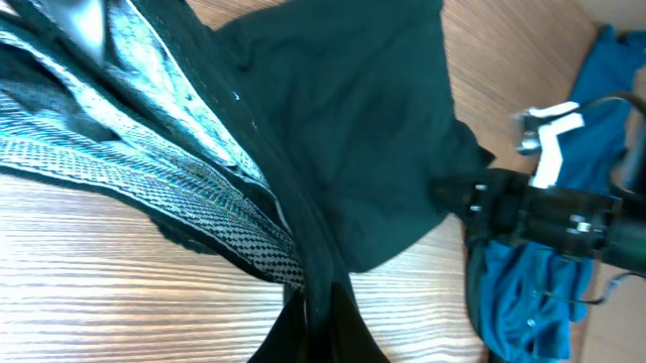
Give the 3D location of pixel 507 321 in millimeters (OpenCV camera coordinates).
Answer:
(306, 231, 541)

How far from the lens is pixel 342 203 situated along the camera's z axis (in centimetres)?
35.0

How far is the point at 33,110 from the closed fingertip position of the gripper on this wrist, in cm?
22.4

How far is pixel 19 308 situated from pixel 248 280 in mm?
168

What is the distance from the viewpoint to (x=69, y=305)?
24.6cm

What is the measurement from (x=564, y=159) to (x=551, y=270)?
0.205 metres

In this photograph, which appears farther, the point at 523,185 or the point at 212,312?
the point at 212,312

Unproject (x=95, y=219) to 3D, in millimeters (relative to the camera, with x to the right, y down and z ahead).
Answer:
(-175, 28, 248)

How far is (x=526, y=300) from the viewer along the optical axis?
22.37 inches

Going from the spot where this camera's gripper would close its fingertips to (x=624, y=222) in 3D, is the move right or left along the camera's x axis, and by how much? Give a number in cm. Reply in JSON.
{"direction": "right", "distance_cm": 22.7}

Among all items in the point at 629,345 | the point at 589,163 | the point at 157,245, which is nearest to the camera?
the point at 157,245

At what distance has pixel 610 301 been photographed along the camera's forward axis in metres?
0.738

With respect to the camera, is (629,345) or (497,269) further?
(629,345)

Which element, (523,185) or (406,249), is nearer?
(523,185)

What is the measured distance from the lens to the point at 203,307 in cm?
29.9

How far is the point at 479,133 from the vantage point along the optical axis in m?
0.483

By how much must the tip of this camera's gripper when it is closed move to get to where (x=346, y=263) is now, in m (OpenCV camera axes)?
(0.027, 0.057, 0.272)

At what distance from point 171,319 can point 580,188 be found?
2.271 feet

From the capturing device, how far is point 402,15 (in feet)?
1.206

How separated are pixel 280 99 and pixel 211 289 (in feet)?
0.619

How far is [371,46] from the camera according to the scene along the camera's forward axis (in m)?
0.354

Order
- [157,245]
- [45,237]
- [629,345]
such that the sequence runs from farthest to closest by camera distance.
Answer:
[629,345], [157,245], [45,237]

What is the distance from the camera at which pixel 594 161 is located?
23.80 inches

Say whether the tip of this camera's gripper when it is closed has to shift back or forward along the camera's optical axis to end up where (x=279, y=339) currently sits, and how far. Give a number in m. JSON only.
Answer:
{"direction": "back", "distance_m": 0.033}

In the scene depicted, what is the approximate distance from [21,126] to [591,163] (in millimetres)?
796

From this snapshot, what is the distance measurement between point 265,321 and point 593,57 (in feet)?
2.443

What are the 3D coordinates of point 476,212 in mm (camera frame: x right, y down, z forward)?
(142, 28, 303)
